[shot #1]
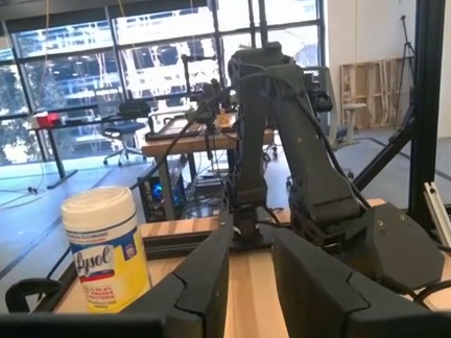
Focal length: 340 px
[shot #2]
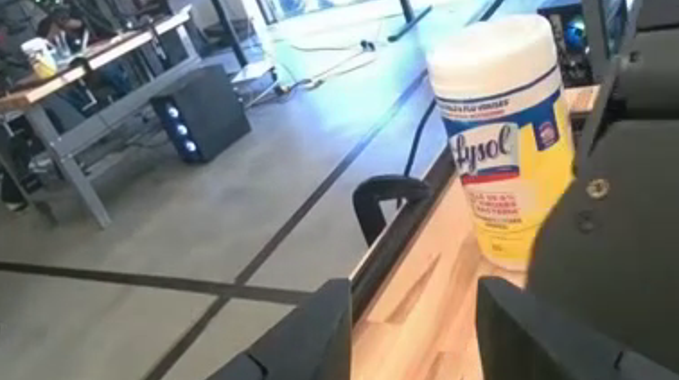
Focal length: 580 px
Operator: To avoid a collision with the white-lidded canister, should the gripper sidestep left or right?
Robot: left
